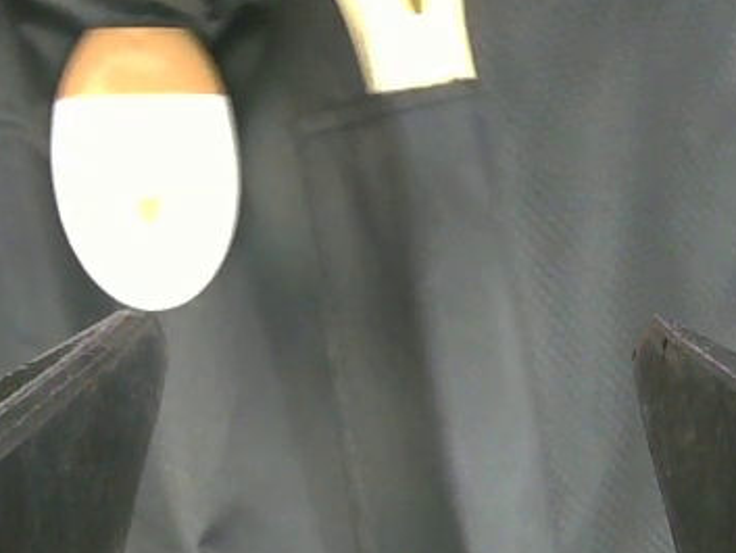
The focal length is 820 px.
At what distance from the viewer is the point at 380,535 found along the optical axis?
27.3 centimetres

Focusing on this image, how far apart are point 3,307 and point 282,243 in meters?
0.10

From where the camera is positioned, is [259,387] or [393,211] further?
[259,387]

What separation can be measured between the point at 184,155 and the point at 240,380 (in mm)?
87

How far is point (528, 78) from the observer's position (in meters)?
0.24

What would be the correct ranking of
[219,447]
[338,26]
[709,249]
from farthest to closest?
[219,447] → [709,249] → [338,26]

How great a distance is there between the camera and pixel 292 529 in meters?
0.32

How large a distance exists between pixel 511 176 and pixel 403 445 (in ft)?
0.29

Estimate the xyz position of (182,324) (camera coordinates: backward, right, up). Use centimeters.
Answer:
(-31.3, -6.9, -1.8)

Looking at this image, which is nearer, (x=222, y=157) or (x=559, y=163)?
(x=559, y=163)

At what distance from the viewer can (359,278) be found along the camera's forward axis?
0.25 meters

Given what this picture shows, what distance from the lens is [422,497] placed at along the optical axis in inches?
9.75

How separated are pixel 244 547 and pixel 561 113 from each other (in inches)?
8.01

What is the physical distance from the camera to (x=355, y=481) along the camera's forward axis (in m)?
0.28

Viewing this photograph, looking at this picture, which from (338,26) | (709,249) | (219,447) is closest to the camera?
(338,26)

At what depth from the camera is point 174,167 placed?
296 millimetres

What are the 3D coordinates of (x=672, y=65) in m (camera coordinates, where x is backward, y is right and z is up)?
(-0.261, 0.100, 0.069)

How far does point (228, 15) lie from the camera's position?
11.56 inches

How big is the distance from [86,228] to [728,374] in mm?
243

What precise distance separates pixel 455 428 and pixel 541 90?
4.12 inches

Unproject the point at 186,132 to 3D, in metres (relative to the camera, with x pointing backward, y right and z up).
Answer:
(-0.295, -0.065, 0.052)

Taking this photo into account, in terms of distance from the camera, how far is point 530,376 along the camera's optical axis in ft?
0.77

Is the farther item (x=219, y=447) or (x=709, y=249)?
(x=219, y=447)
